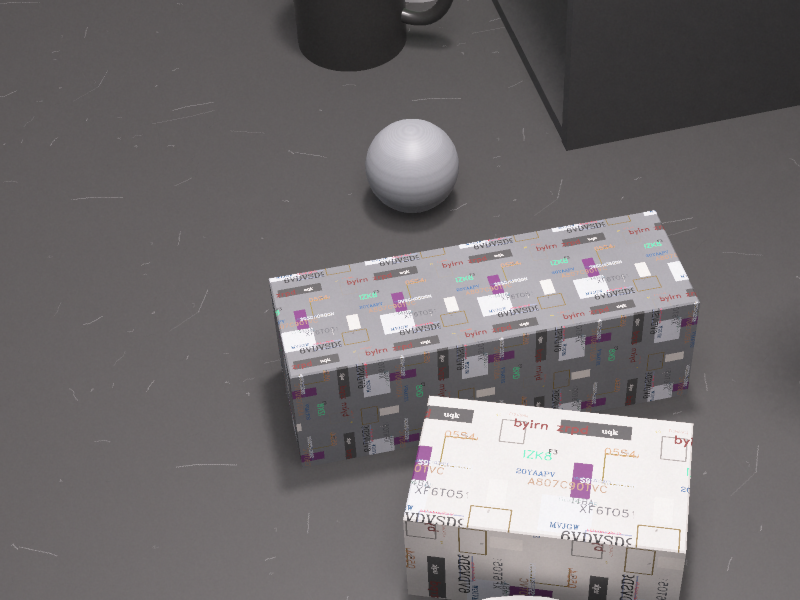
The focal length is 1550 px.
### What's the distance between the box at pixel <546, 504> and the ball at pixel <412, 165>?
26.7 centimetres

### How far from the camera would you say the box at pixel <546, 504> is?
71.8 centimetres

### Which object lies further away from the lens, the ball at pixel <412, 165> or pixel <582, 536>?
the ball at pixel <412, 165>

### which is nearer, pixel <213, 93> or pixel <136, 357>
pixel <136, 357>

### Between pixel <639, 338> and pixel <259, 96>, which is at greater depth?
pixel <259, 96>

